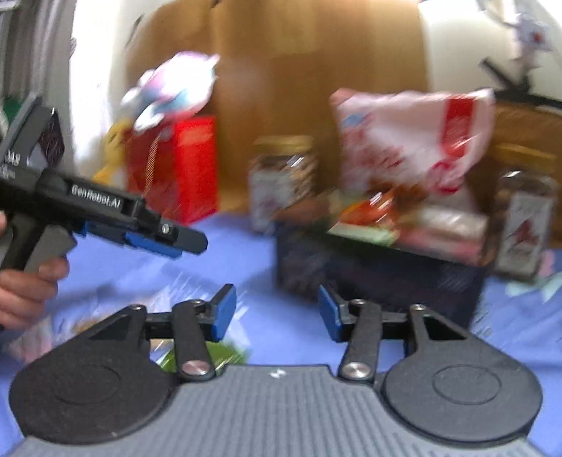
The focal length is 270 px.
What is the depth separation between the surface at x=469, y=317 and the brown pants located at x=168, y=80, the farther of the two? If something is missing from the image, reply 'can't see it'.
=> can't see it
Quick one: depth of the surface at x=311, y=112?
=> 430 mm.
Does this frame include the red carton? (yes/no)
=> Yes.
Find an orange-red snack packet and give the pixel. If something is missing from the image, reply 'can't see it'.
=> x=367, y=210
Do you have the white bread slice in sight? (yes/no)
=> No.
Do you see a pink snack bag anywhere? (yes/no)
=> Yes.
How far apart, point to point, are the surface at x=321, y=337 and the surface at x=137, y=211?
=> 166 mm.
Estimate the distance between the camera and the dark blue box located at x=374, y=279. If something is missing from the image, reply 'can't see it'.
=> 201 mm.
